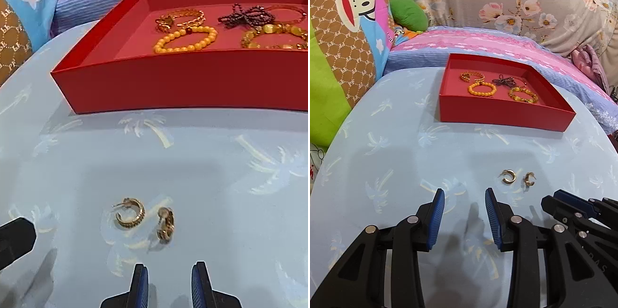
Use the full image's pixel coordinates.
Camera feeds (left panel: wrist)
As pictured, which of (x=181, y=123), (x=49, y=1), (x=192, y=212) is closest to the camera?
(x=192, y=212)

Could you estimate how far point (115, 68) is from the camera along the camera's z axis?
0.207 metres

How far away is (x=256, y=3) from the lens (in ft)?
1.120

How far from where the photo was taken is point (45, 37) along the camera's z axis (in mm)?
495

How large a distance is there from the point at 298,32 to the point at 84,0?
0.395m

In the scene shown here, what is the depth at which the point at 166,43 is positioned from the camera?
311 mm

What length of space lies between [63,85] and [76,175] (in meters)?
0.081

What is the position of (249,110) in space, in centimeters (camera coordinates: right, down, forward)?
(6.8, -3.3, 20.1)

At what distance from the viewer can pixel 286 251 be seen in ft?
0.423

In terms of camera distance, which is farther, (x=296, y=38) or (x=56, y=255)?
(x=296, y=38)

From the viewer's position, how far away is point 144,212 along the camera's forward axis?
6.67 inches

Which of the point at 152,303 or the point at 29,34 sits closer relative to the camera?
the point at 152,303

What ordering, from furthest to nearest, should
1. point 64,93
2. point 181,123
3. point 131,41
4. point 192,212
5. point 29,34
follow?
point 29,34, point 131,41, point 64,93, point 181,123, point 192,212

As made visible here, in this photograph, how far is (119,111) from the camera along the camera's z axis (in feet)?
0.801

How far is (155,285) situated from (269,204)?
7.6 centimetres

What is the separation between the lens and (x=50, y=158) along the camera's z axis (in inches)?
9.10

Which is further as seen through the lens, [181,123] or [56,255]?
[181,123]

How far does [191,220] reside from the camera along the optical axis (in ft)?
0.516

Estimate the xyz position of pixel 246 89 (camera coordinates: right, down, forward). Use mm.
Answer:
(63, -46, 190)

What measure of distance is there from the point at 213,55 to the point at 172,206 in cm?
9.9

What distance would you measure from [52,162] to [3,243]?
4.49 inches

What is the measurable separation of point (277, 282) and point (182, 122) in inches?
5.10

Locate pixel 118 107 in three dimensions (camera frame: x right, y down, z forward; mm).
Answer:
(-29, -39, 240)
